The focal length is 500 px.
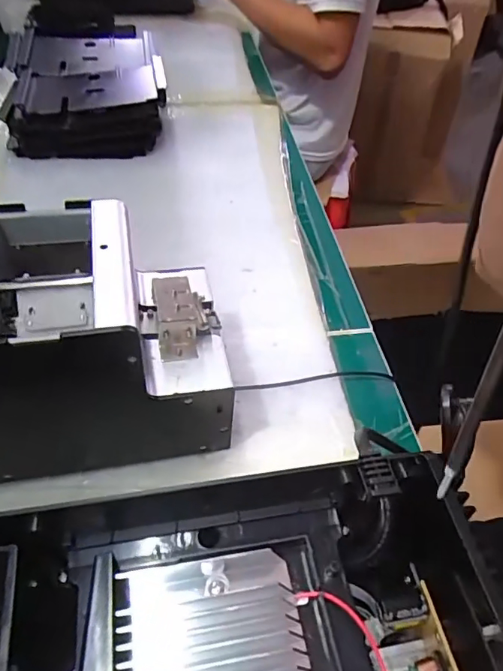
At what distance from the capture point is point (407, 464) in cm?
22.8

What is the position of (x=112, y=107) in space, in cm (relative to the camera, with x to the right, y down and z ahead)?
(-17.1, -28.0, 62.8)

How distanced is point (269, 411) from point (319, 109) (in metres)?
0.855

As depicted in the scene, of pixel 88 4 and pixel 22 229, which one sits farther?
pixel 88 4

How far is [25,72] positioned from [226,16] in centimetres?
47.5

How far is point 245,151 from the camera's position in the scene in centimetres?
65.9

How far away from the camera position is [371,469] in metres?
0.225

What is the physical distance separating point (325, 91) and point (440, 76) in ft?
2.801

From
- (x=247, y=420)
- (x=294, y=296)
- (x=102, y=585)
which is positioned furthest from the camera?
(x=294, y=296)

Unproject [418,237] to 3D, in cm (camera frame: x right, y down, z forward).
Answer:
(37.8, -22.1, 115.0)

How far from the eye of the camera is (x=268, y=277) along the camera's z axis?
1.672 ft

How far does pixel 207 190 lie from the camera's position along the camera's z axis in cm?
61.1

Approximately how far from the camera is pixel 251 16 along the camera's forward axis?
94.5 cm

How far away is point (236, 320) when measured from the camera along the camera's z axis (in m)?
0.470

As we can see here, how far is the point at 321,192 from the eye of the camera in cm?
118.8

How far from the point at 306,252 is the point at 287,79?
627 millimetres

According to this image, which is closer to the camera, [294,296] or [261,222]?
[294,296]

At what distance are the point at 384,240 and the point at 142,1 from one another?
0.679 meters

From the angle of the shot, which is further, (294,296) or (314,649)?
(294,296)

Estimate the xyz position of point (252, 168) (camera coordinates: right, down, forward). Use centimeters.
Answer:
(0.1, -20.9, 63.9)

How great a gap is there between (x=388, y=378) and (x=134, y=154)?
0.451 meters

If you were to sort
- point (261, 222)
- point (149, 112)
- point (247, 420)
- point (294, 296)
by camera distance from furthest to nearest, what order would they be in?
point (149, 112) > point (261, 222) > point (294, 296) > point (247, 420)

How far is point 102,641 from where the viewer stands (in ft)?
0.600
